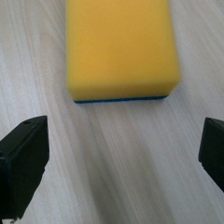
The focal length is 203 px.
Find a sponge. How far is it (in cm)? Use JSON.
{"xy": [120, 46], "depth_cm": 12.6}
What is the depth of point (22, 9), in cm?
17.2
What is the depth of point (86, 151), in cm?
14.5
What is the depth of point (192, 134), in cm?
14.7
